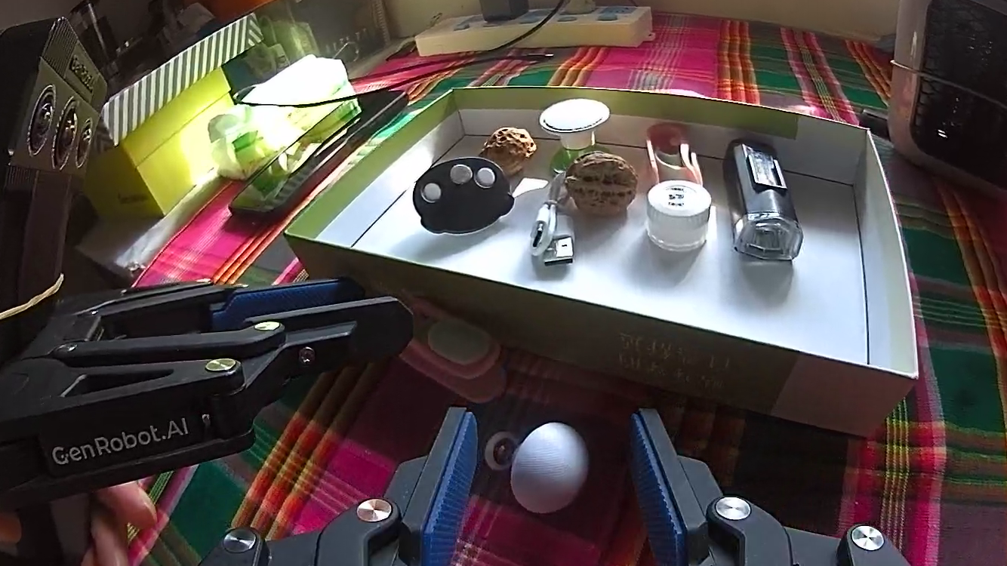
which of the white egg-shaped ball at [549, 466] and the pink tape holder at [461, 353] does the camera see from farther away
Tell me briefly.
Looks like the pink tape holder.
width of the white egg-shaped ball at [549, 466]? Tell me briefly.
Around 2.1 centimeters, I'd say.
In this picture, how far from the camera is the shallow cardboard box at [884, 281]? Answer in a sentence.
The shallow cardboard box at [884, 281] sits about 13.7 centimeters away.
